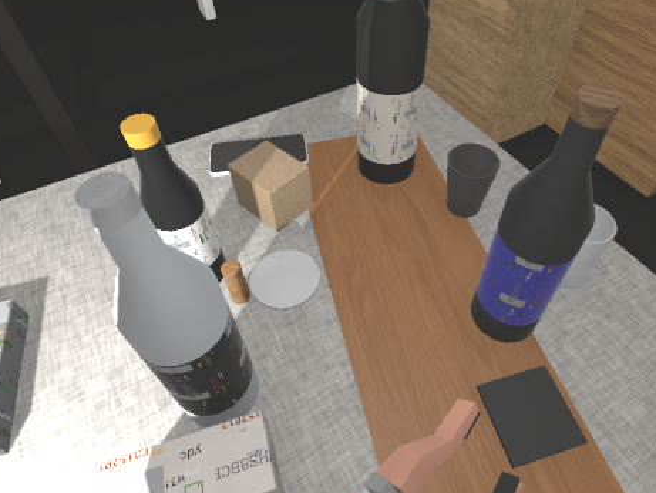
(1) If I'm looking through this camera, how far away is the coaster @ 285,279?
Solution: ~586 millimeters.
(2) How much deeper does the spot at pixel 333,185 sit in the image than the cylinder @ 235,281?
Solution: ~153 millimeters.
(3) Depth to the tile @ 530,416, please.
Solution: ~464 millimeters.
(4) Is the spot at pixel 143,344 at less than 500 millimeters from the camera?
Solution: Yes.
(5) Seen from the camera, which is farther off, the bottle @ 171,195 or the spot at pixel 144,277?
Solution: The bottle @ 171,195.
